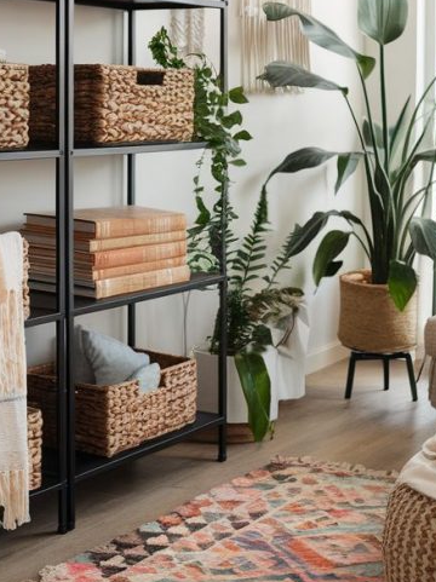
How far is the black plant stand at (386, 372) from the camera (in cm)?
436.3
